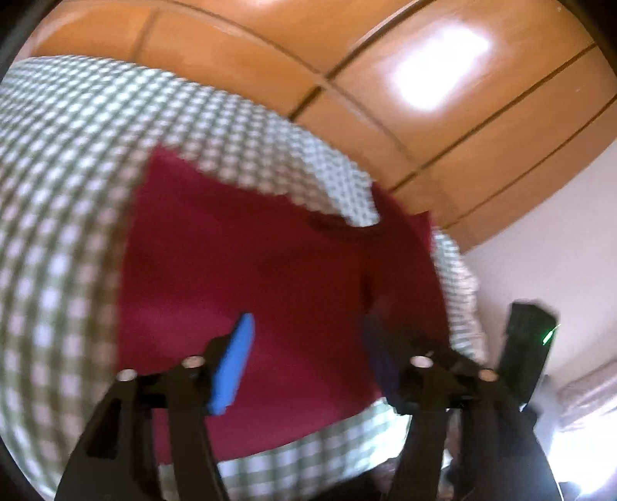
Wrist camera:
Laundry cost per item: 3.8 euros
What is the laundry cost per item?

The laundry cost is 3.8 euros per item.

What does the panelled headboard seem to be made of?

Polished wood

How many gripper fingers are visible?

There are two gripper fingers visible.

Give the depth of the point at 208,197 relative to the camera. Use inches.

Depth: 8.6 in.

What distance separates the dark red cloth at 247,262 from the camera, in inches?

About 8.4 in.

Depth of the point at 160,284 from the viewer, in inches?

I'd estimate 6.1 in.

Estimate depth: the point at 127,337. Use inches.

The camera is 4.9 in from the point at 127,337.

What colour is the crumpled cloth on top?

Dark red

